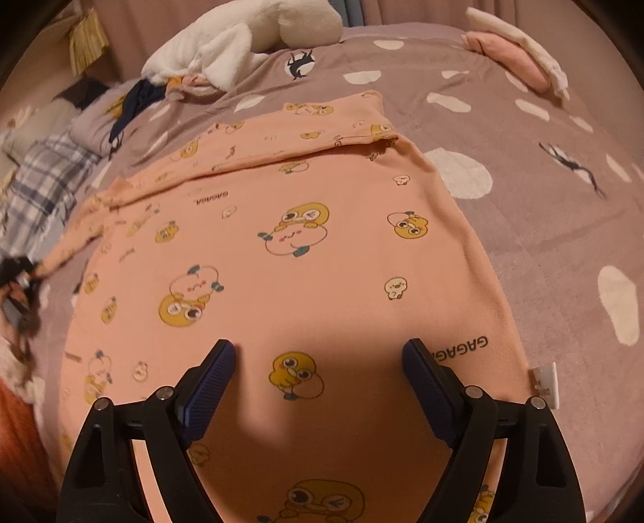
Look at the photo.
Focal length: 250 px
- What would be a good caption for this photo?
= Gripper above a peach garment on a bed
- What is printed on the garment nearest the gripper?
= yellow cartoon ducks and lettering
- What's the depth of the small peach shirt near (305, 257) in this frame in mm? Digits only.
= 139
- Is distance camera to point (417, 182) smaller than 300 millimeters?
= Yes
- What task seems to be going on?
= A gripper appears to be handling or folding clothing on a bed.
